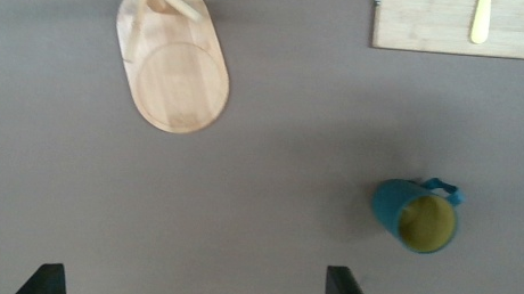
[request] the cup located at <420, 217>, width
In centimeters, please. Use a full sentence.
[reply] The real-world width of the cup located at <420, 217> is close to 10.3 centimeters.
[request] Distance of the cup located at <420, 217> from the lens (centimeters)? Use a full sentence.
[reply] The cup located at <420, 217> has a depth from the camera of 60.9 centimeters.
